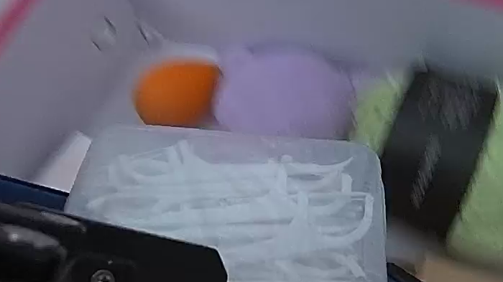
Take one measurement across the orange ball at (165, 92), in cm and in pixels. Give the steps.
Actual size ≈ 4.5 cm
Edge pixels: (134, 92), (213, 92)
Size in the image = 213 − 134 = 79 px
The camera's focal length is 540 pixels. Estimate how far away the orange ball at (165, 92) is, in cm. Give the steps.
Distance from the camera = focal length × actual size ÷ size in the image = 540 × 4.5 ÷ 79 = 30.8 cm
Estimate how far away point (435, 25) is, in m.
0.226
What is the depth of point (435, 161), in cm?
20.6
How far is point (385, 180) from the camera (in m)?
0.220
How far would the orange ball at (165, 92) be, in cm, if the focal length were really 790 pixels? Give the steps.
Distance from the camera = focal length × actual size ÷ size in the image = 790 × 4.5 ÷ 79 = 45.0 cm
